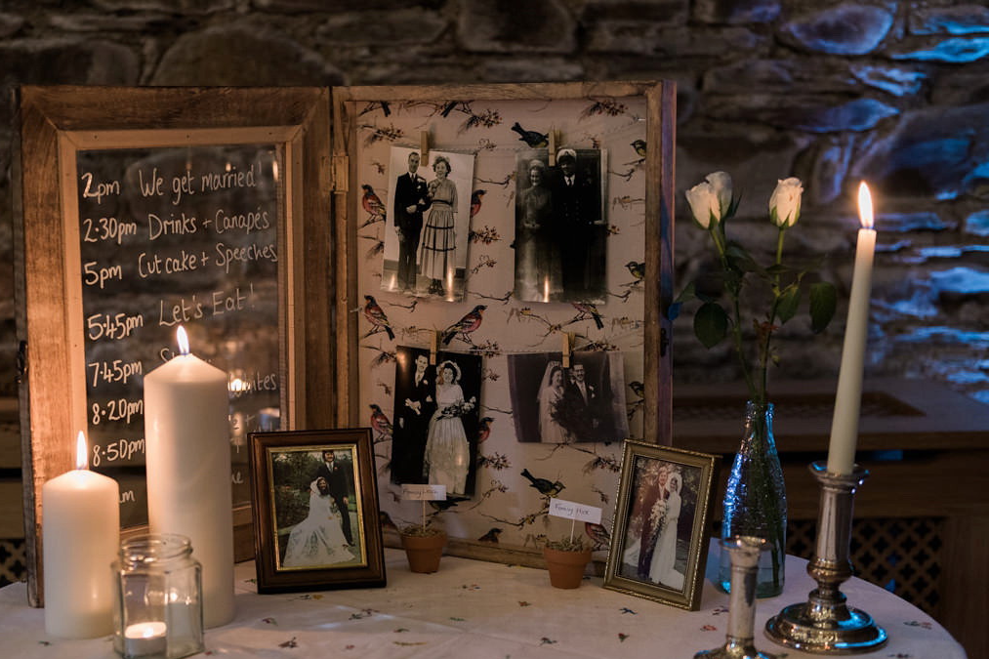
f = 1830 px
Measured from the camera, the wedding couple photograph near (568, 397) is 6.1 feet away.
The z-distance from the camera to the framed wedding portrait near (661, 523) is 5.8 feet.
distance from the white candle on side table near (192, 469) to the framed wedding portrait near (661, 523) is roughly 1.5 feet
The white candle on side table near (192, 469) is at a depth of 5.6 feet.
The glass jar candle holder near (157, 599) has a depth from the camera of 5.4 feet.
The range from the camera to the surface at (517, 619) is 5.6 feet.
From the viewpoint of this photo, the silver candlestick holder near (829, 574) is 5.4 feet away.
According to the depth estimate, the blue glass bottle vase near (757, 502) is 5.8 feet from the camera.
